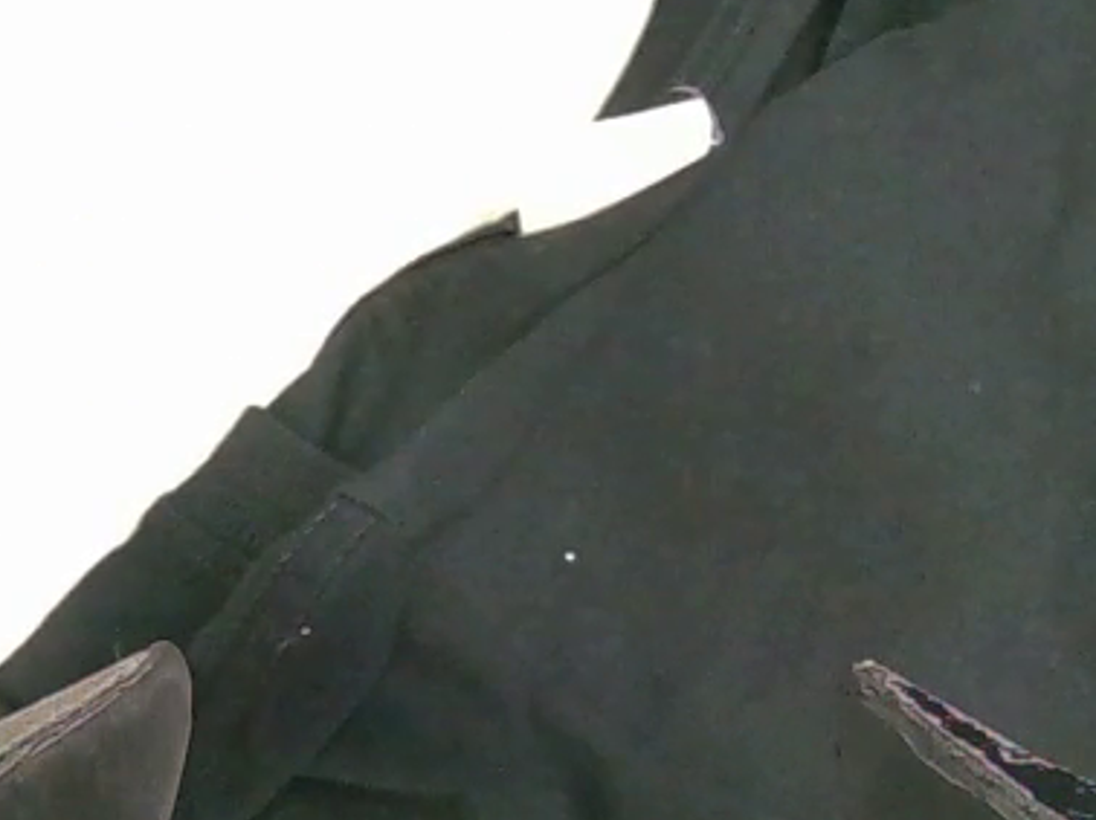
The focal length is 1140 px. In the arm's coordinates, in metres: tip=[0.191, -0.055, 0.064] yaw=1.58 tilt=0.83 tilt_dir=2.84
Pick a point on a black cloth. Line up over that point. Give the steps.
Black cloth: at (1036, 378)
Where the gripper would land: (421, 618)
Offset right in the image: about 0.127 m
Offset up in the image: about 0.045 m
Image right, in the arm's axes = (cos(yaw), sin(yaw)) = (cos(1.58), sin(1.58)) = (-0.009, 1.000)
Image up, in the arm's axes = (-sin(yaw), cos(yaw)) = (-1.000, -0.009)
Move = offset right * image right + offset up * image up = 0.127 * (-0.009, 1.000) + 0.045 * (-1.000, -0.009) = (-0.046, 0.127) m
Goal = tip + move = (0.191, -0.055) + (-0.046, 0.127) = (0.145, 0.072) m
Distance to move = sqrt((-0.046)^2 + 0.127^2) = 0.135 m
Lined up to begin with (within 0.02 m)? 0.135 >= 0.02, so no
